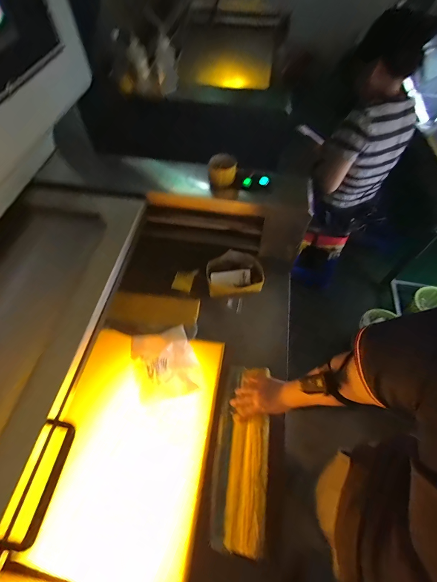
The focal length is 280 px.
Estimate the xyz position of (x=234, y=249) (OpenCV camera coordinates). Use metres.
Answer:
(0.055, -0.150, 0.995)

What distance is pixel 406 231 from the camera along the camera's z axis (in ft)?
4.726

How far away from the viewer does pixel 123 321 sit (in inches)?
35.51

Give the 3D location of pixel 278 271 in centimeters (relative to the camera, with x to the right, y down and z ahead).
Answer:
(22.5, -7.4, 104.4)

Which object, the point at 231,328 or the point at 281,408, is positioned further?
the point at 231,328

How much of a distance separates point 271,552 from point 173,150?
1.697 metres

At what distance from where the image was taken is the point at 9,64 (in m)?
0.498

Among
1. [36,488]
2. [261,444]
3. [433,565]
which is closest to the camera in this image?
[433,565]

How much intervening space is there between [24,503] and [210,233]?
0.793 meters

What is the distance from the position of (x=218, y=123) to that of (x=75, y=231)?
0.726 metres

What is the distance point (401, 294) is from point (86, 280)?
5.649 ft

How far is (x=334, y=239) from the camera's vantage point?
150.7 centimetres

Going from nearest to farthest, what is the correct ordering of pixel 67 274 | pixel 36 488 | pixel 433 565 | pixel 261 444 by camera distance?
pixel 433 565
pixel 36 488
pixel 261 444
pixel 67 274

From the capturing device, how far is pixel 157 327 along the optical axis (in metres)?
0.928

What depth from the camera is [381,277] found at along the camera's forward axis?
1.664 metres

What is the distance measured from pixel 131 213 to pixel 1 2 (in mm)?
518

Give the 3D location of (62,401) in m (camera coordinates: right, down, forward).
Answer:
(-0.309, 0.220, 0.553)

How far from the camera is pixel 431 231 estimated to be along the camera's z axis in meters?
1.430

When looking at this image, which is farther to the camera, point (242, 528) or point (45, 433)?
point (242, 528)

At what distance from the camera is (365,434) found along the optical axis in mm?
1237

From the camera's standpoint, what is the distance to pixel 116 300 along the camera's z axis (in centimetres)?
95.1

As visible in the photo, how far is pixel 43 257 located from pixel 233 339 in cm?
71.8

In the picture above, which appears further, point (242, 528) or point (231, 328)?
point (231, 328)
